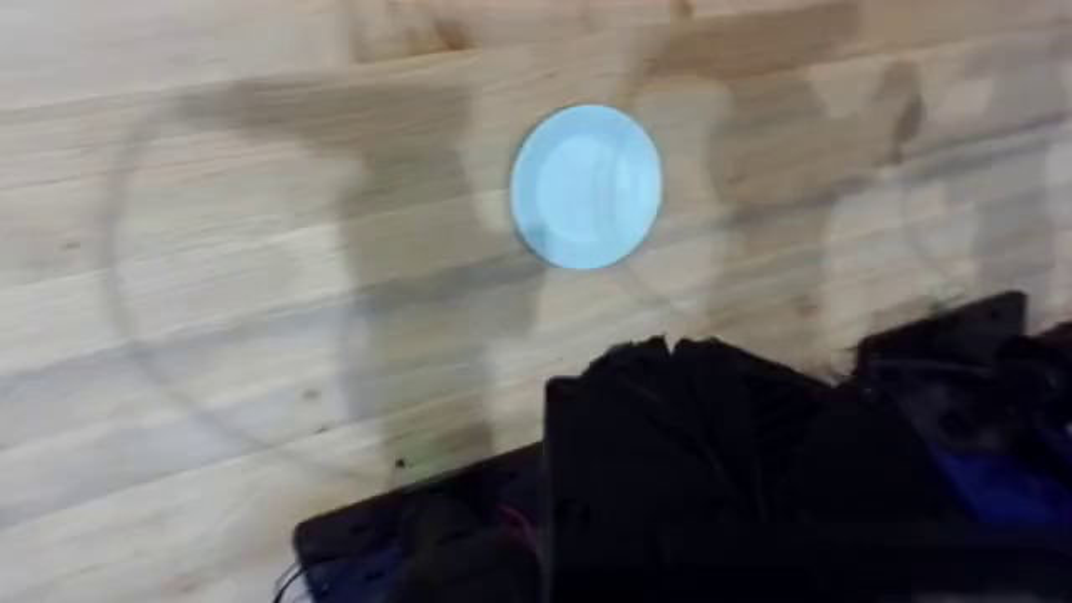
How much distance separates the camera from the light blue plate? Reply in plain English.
43.6 cm from the camera.
